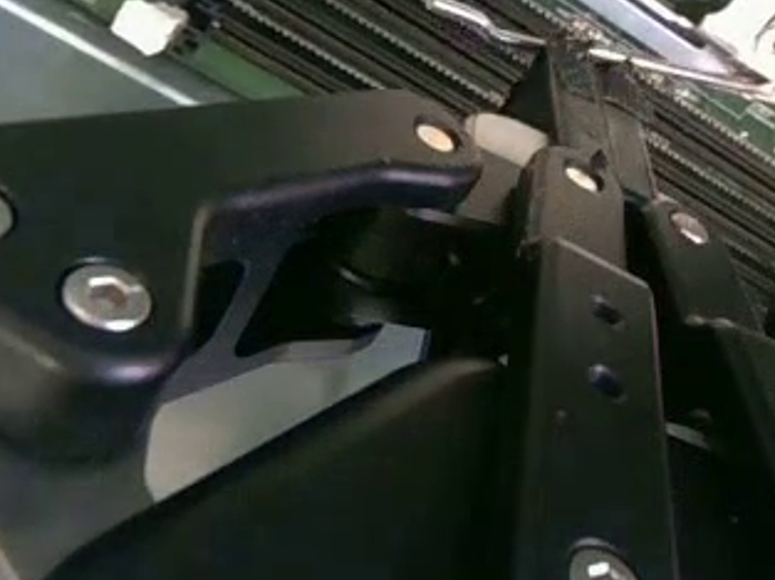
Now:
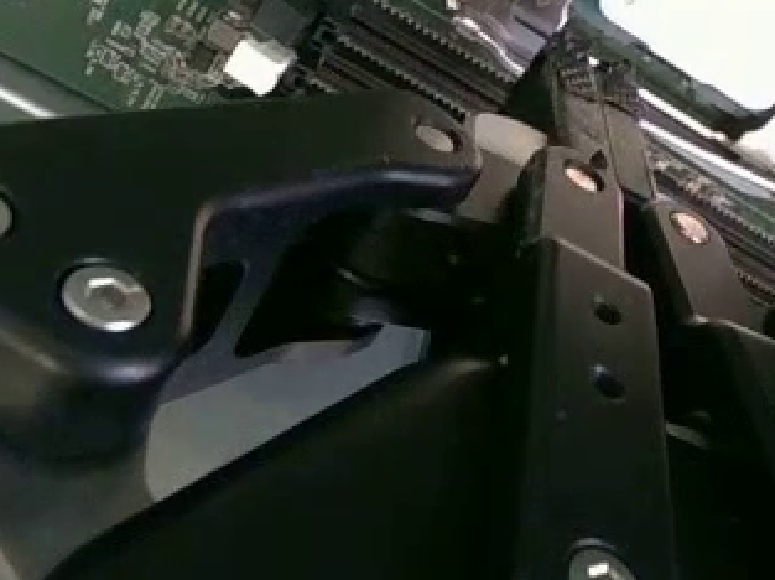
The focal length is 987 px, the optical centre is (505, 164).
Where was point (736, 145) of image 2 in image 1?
[698, 30]
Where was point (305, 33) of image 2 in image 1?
out of view
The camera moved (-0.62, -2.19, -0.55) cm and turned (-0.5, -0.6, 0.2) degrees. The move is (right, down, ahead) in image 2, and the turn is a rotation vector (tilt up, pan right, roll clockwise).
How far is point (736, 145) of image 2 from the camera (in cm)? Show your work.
In image 1: (698, 30)
Lens distortion: small
Without the rotation = (698, 30) rotated by (0.5, 0.6, -0.2) degrees = (709, 20)
Parallax in y = 20 - 145 = -125 px
Pixels from centre = 20 - 164 = -144 px
Depth = (focal length * move down - pixels from centre * move ahead) / parallax = (987 * (-2.19) - (-144) * (-0.55)) / (-125) = (-2161.53 - 79.2) / (-125) = -2240.73 / (-125) = 17.9 cm
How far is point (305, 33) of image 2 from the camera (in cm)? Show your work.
In image 1: out of view, so can't triangulate
Estimated depth ~ 15.6 cm
